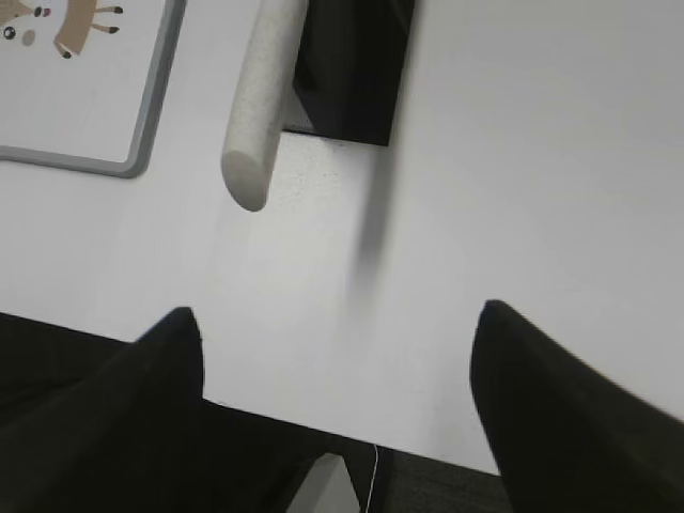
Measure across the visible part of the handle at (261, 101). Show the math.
Real size ≈ 1.9 cm
Opposite edges: (235, 96), (283, 106)
Size in the image = √((283 − 235)² + (106 − 96)²) = 49 px
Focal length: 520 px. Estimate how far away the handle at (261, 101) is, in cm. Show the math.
Distance = focal length × real size / size in the image = 520 × 1.9 / 49 = 20.2 cm
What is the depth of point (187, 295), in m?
0.351
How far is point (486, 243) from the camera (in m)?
0.332
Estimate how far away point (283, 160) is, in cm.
35.8
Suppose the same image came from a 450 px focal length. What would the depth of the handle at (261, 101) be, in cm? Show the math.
Distance = focal length × real size / size in the image = 450 × 1.9 / 49 = 17.4 cm
